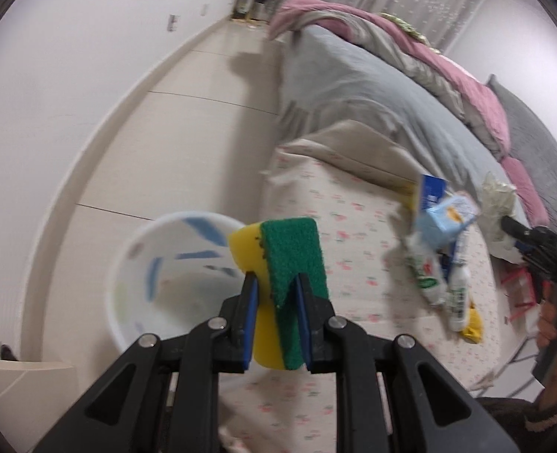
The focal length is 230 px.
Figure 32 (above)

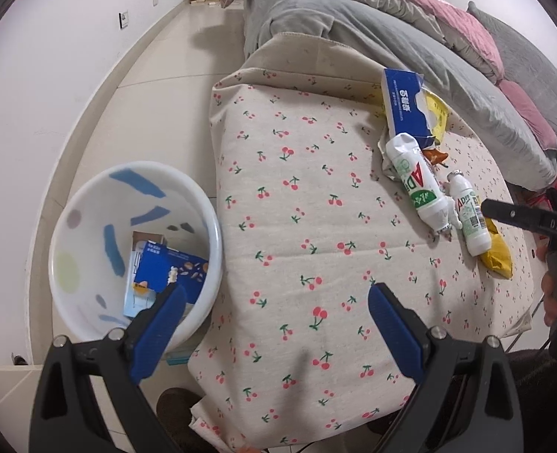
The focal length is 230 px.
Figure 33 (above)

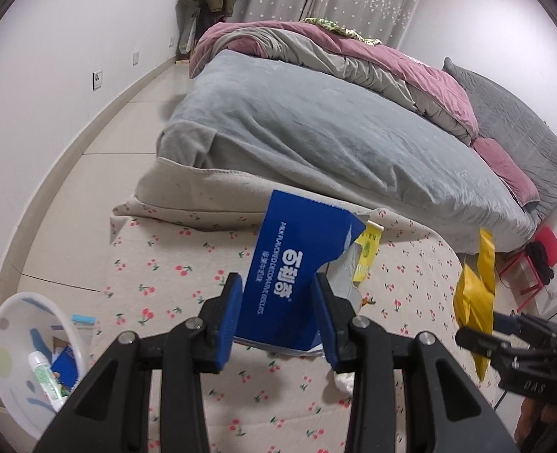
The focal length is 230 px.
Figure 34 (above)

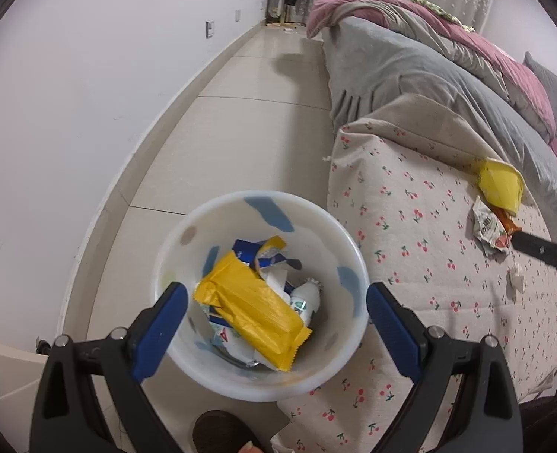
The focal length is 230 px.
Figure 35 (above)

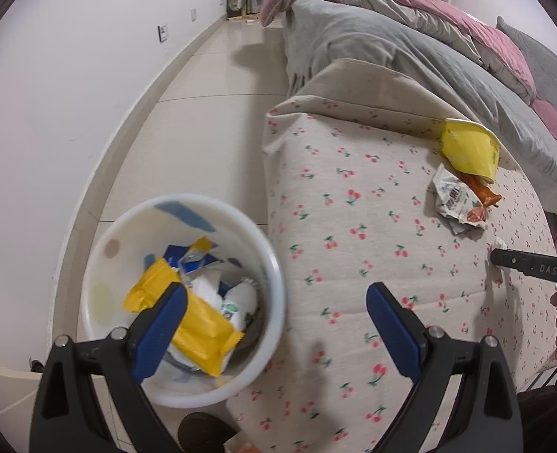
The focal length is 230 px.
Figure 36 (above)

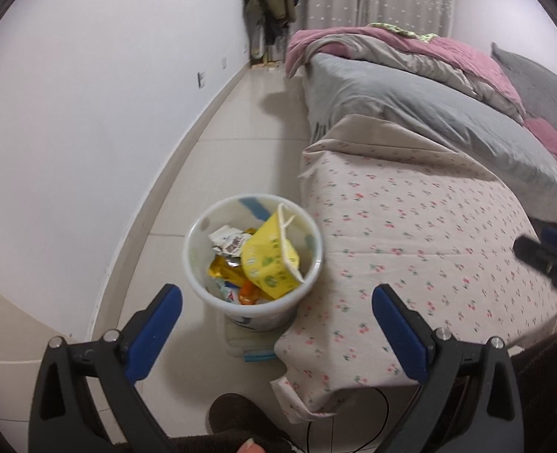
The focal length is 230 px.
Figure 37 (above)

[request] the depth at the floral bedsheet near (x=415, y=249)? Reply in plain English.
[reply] Maybe 28.1 centimeters.
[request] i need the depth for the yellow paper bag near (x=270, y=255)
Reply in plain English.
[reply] It's 27.3 centimeters away.
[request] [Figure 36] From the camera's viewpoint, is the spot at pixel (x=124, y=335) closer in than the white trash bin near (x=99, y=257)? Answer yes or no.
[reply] Yes
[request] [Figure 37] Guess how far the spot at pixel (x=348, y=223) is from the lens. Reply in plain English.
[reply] Approximately 30.8 centimeters.
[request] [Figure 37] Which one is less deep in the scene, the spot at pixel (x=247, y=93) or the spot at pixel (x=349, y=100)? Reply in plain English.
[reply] Going with the spot at pixel (x=349, y=100).
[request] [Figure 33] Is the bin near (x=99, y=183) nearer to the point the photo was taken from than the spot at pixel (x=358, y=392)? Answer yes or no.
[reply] No
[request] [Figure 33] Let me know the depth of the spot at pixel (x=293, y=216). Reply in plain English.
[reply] Around 19.4 centimeters.
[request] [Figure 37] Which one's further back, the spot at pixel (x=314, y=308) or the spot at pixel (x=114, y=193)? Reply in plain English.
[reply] The spot at pixel (x=114, y=193) is the farther one.
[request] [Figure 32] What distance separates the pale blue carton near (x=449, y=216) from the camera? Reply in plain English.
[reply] Approximately 24.1 centimeters.
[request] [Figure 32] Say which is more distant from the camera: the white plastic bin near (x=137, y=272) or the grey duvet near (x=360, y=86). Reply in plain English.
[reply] The grey duvet sits farther back.
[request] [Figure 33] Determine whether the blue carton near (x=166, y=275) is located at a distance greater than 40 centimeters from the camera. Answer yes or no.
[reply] No
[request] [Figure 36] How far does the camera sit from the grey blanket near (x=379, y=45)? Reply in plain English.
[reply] It's 17.7 centimeters away.
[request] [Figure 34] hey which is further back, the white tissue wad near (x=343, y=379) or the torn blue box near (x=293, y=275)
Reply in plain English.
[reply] The white tissue wad.
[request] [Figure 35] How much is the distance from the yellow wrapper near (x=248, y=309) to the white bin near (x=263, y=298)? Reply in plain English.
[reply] About 1.8 centimeters, straight-line.
